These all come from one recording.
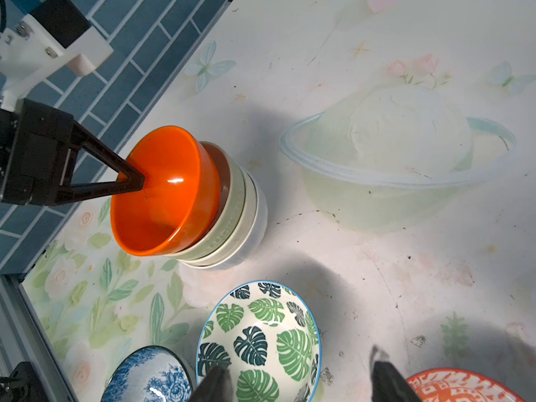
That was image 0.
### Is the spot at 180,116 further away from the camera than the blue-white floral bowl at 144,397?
Yep

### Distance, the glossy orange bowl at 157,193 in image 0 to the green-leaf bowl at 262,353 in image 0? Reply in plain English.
roughly 193 millimetres

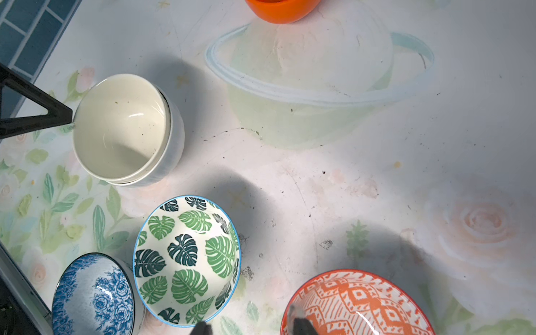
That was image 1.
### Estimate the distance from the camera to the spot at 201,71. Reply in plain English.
350 millimetres.

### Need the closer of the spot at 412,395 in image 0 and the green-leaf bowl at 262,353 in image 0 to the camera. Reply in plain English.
It's the spot at 412,395 in image 0.

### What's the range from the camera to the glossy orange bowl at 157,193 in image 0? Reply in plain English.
Close to 313 millimetres.

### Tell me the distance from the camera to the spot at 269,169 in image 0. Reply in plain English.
The camera is 395 millimetres from the spot at 269,169 in image 0.

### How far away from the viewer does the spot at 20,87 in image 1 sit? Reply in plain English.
194 millimetres, roughly.

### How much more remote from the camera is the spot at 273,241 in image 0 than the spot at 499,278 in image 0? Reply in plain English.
111 millimetres, approximately.

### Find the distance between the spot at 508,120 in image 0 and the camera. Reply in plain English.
287 millimetres.

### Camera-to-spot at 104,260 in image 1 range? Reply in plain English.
About 267 millimetres from the camera.

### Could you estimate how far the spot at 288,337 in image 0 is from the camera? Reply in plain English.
Close to 286 millimetres.

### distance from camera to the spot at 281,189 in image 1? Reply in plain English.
Depth: 288 millimetres.

